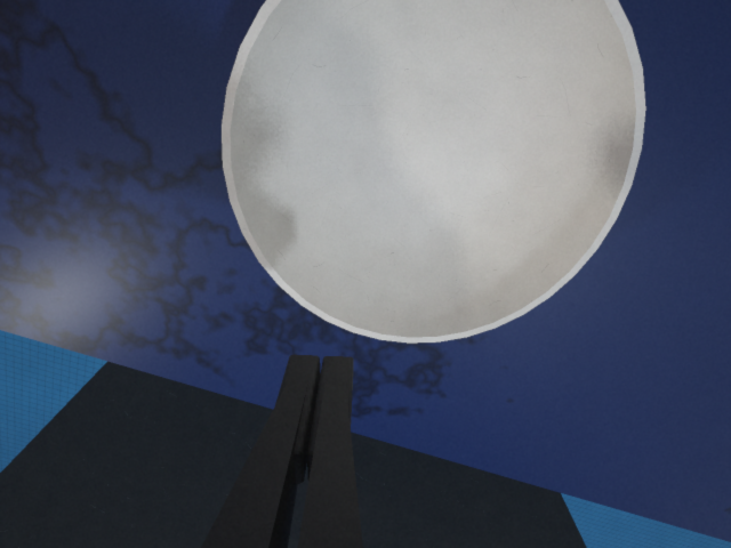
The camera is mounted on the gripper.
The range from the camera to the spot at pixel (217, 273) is 20.0cm.
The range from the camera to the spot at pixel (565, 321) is 21.2cm.
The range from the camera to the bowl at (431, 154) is 16.8cm.
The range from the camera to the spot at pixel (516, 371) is 22.8cm.
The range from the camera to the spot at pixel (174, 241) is 19.2cm.
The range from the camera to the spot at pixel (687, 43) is 15.3cm.
